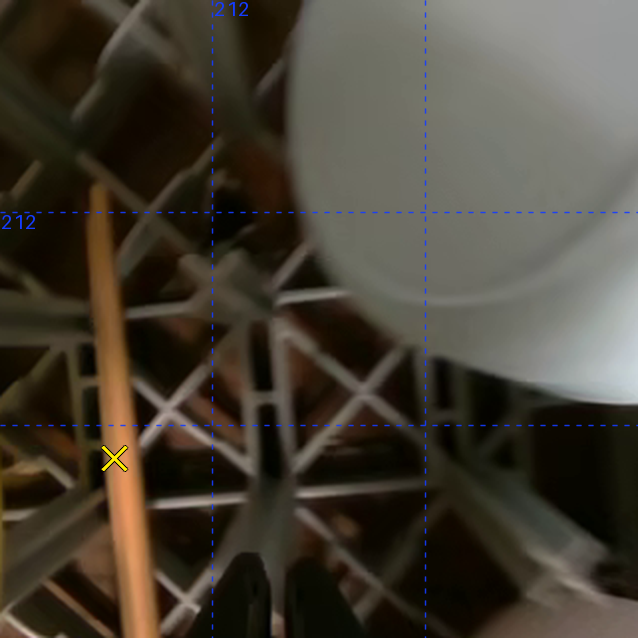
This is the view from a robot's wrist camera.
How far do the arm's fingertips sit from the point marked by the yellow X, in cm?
9.9
